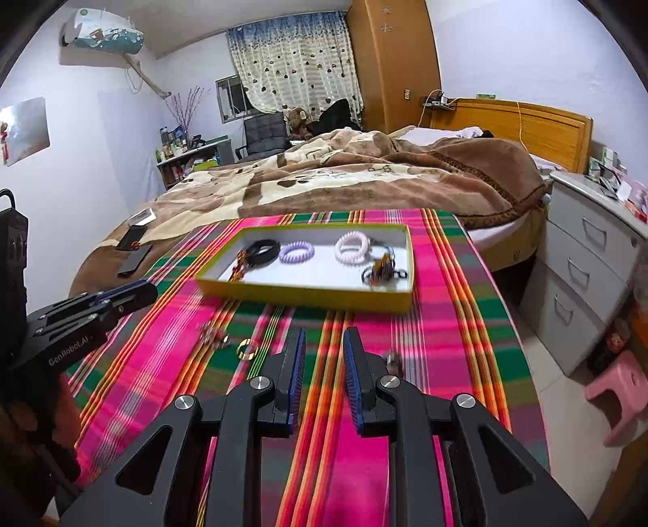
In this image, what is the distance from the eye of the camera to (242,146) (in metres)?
2.394

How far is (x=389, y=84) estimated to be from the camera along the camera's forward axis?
60.63 inches

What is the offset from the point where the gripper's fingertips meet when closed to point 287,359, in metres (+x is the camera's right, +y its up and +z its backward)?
(-0.015, 0.001, 0.033)

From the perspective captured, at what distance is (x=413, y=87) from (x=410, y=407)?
2272mm

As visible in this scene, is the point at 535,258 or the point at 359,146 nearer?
the point at 535,258

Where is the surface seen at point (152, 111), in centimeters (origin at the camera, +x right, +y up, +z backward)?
(-183.1, 173.3, -179.5)

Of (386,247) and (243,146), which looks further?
(243,146)

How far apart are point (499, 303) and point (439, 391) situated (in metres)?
0.143

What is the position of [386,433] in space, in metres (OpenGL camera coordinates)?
(0.021, -0.053, -0.068)

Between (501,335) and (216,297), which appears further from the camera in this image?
(216,297)

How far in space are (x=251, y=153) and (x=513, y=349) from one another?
8.786ft

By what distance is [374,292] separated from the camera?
0.248m

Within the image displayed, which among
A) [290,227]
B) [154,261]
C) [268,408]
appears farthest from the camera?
[154,261]

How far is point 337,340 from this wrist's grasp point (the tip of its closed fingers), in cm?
11.8

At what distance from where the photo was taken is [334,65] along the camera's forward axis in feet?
6.542

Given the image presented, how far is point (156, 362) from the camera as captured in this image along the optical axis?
0.236 metres

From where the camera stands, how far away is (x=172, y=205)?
0.923 m

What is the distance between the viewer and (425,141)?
1.296 meters

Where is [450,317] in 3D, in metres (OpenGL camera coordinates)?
(0.138, -0.049, -0.240)

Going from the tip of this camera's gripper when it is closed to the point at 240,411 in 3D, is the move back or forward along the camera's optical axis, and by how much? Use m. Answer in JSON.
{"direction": "back", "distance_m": 0.064}

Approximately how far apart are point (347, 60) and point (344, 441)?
114.35 inches

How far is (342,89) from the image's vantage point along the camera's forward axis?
215.6cm

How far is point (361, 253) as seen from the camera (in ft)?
1.112

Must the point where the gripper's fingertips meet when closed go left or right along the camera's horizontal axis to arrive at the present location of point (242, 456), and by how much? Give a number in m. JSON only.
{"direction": "left", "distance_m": 0.022}

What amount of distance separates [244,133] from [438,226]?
2661 mm

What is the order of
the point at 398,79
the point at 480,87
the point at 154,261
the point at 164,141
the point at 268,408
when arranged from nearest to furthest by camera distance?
the point at 268,408
the point at 154,261
the point at 480,87
the point at 398,79
the point at 164,141

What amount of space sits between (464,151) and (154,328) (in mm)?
1089
